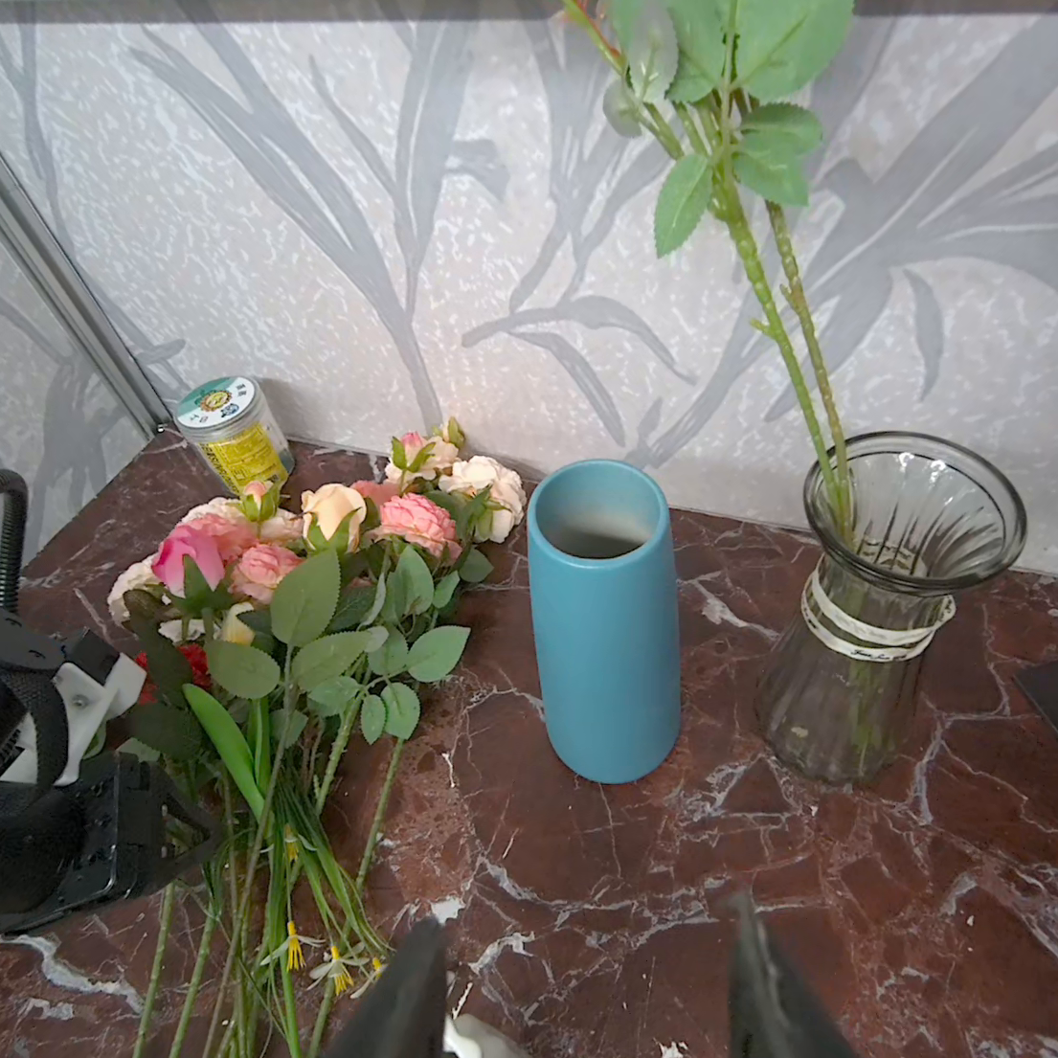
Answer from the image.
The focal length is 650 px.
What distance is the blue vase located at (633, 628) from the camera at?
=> Roughly 335 millimetres.
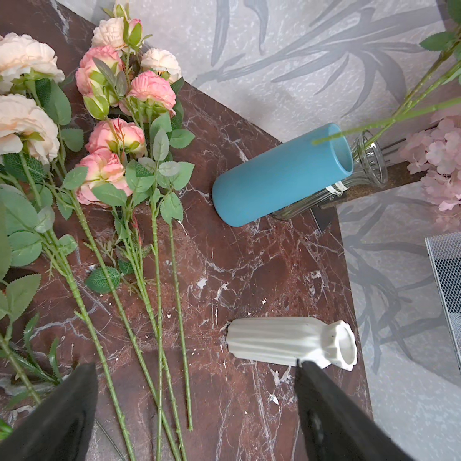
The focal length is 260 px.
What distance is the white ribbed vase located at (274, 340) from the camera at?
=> Roughly 357 millimetres.
